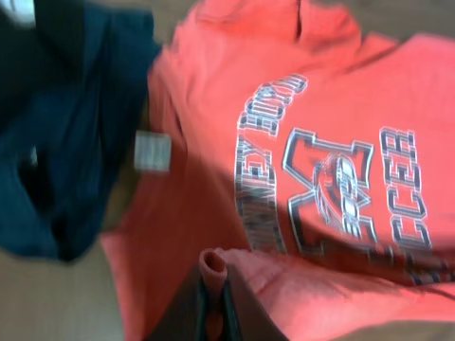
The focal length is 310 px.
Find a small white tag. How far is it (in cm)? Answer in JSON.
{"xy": [154, 143], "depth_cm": 31.5}
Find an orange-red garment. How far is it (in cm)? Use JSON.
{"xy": [341, 131], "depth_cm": 37.2}
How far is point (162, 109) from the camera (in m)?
0.331
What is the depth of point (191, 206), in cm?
30.7
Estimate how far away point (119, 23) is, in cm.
30.1
